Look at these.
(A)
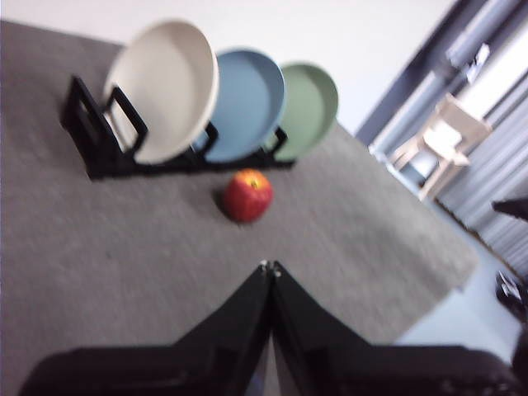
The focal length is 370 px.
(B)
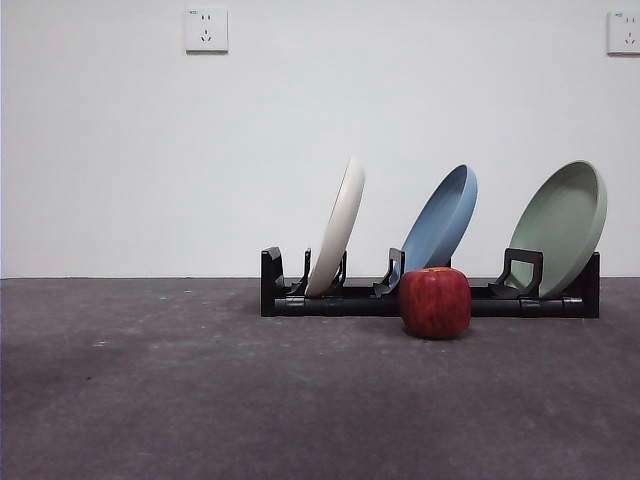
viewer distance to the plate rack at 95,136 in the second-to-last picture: 48.5 centimeters
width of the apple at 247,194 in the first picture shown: 6.5 centimeters
